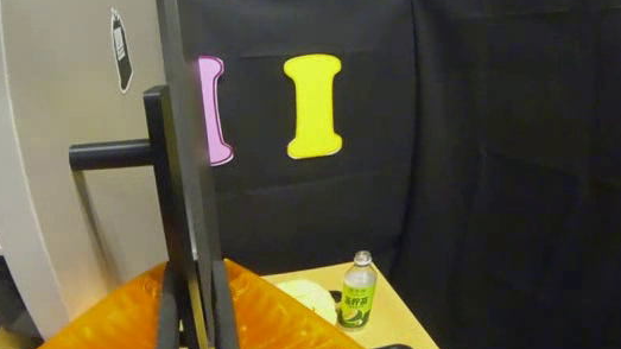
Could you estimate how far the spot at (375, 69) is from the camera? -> That's 108.0 cm.
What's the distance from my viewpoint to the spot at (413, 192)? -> 125.8 cm.
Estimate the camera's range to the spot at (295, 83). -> The camera is 100.6 cm from the spot at (295, 83).
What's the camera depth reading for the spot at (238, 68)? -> About 93.6 cm.
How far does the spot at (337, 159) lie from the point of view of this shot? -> 112.9 cm, roughly.
